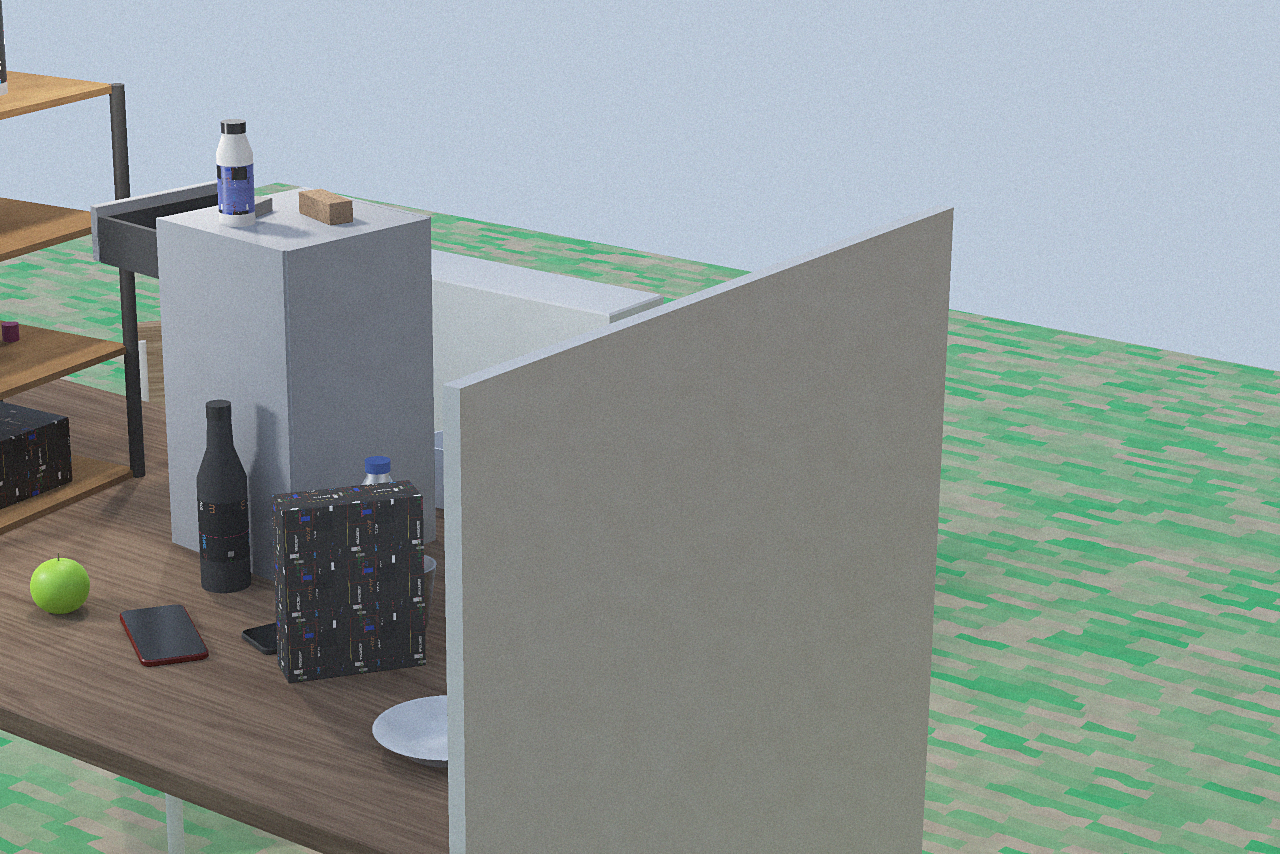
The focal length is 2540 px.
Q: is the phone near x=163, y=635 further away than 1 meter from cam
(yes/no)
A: yes
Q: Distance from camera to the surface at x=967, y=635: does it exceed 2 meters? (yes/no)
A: yes
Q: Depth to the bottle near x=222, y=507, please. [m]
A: 3.04 meters
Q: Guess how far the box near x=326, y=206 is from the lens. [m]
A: 3.07 meters
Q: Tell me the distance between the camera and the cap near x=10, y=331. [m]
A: 3.42 meters
